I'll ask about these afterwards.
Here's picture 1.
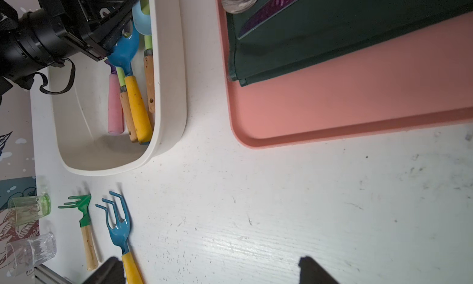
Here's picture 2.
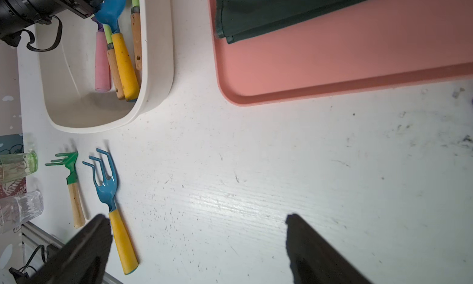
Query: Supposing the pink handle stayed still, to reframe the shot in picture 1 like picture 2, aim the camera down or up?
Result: down
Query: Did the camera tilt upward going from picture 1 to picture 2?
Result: no
